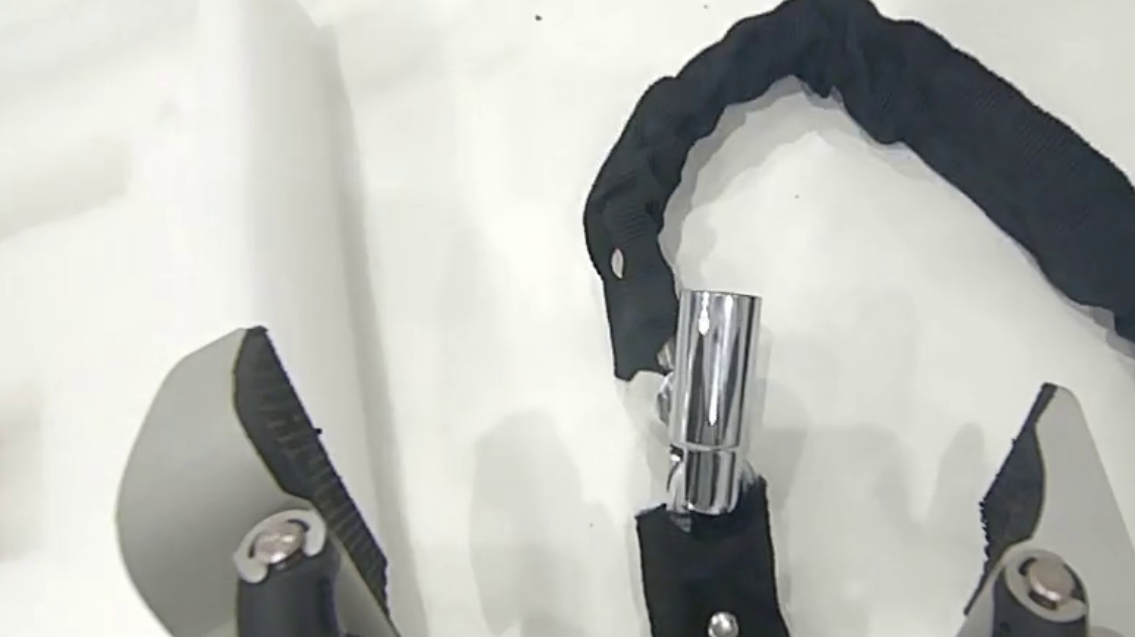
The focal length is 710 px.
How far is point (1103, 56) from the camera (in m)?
0.200
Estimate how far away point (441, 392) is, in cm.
19.6
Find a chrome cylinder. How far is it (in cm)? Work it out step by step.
Location: (718, 326)
Edges: (703, 514), (716, 293)
Apparent size = √((716 − 703)² + (514 − 293)²) = 221 px
Real size ≈ 4.7 cm
Distance from the camera = focal length × real size / apparent size = 710 × 4.7 / 221 = 15.1 cm
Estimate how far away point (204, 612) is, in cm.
8.4
